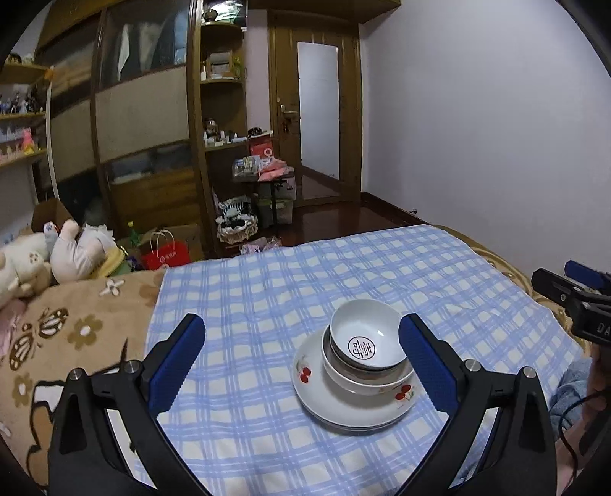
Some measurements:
Question: Estimate the distance between the camera and the wider bowl at (363, 378). Tell me briefly.
Answer: 23.6 centimetres.

Question: How much distance separates the camera from the blue checked cloth at (267, 305)? Answer in a sentence.
Answer: It's 45.7 centimetres away.

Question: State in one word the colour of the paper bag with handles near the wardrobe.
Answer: Red

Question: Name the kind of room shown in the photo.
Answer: A bedroom

Question: Which would the camera see as farther away: the wardrobe at (134, 134) or the surface at (442, 392)? Answer in a sentence.
Answer: The farther one is the wardrobe at (134, 134).

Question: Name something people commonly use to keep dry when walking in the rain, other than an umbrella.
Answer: A raincoat

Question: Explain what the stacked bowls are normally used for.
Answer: They are normally used for holding and serving food.

Question: depth from camera for the surface at (182, 151)
Tell me briefly.
Answer: Around 124.8 centimetres.

